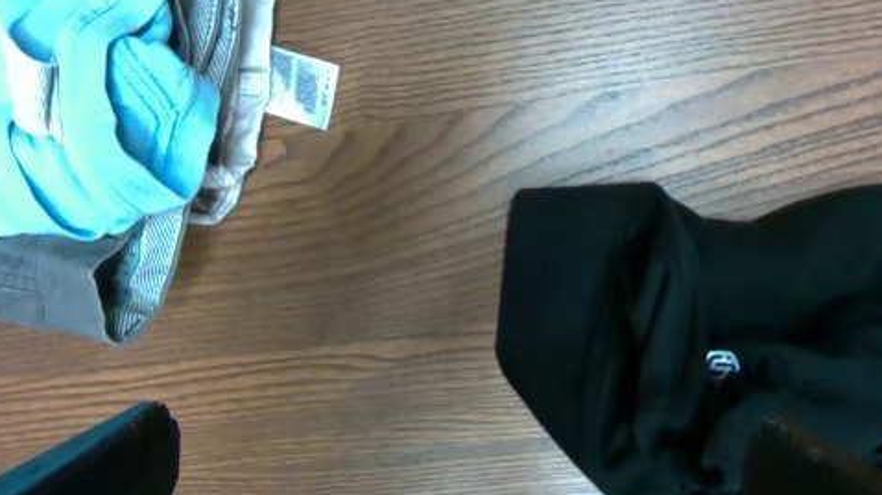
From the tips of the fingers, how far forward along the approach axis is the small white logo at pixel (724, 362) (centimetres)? 14.4 centimetres
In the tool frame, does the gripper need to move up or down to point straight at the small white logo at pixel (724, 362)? Down
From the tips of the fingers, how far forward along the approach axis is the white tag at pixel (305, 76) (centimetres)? 26.0 centimetres
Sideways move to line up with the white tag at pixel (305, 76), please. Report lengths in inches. Left by 3.4 inches
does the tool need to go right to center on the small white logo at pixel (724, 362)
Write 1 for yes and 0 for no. 1
